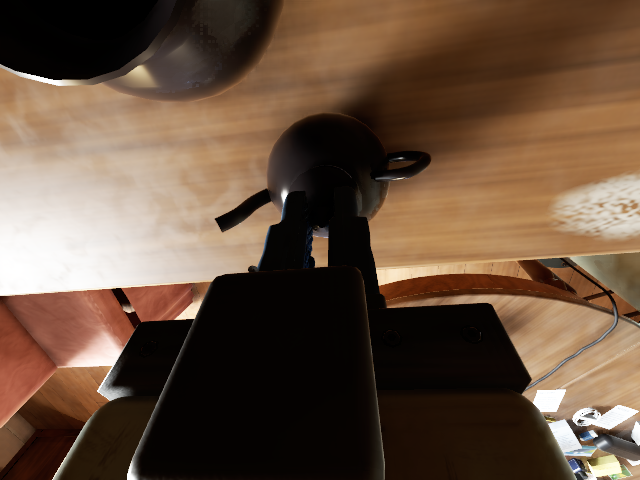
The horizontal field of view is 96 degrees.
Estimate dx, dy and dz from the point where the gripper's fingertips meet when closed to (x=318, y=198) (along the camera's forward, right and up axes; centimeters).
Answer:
(-0.2, -0.2, 0.7)

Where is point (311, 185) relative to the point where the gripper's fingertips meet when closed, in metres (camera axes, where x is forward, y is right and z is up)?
(-0.001, -0.006, 0.014)

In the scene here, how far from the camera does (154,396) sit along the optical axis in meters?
0.07

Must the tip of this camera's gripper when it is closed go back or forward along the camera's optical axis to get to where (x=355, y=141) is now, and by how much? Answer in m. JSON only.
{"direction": "forward", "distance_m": 0.021}

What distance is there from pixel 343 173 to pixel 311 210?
0.03 metres

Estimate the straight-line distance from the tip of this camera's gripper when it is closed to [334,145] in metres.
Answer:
0.04

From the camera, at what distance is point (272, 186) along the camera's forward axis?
0.20 meters

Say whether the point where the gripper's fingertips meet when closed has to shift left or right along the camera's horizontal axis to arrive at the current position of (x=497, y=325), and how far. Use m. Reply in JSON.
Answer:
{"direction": "right", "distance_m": 0.039}

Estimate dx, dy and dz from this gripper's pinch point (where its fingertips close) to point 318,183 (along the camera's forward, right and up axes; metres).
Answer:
(-0.002, -0.002, 0.015)

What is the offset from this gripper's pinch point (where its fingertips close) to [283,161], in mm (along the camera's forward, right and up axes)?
(27, -25, 34)

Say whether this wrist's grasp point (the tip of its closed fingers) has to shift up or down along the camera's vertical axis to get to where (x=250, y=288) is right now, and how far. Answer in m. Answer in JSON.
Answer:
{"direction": "down", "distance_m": 0.025}

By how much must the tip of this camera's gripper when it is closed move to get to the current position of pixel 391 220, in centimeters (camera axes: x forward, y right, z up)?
(10.6, 6.4, 0.2)

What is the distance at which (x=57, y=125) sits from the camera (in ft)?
0.78

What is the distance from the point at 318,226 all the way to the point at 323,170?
1.33 inches

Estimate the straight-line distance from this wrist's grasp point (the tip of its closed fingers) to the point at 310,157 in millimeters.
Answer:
39

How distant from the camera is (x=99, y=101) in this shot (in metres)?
0.23

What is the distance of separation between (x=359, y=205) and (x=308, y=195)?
1.22 inches

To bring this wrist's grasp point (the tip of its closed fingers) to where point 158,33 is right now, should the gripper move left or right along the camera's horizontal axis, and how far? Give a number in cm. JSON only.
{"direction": "left", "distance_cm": 5.1}

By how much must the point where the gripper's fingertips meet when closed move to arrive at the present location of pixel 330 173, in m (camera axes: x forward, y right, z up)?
(0.000, 0.004, 0.020)

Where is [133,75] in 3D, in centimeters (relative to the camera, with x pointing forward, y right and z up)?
(12.4, -8.1, 7.1)
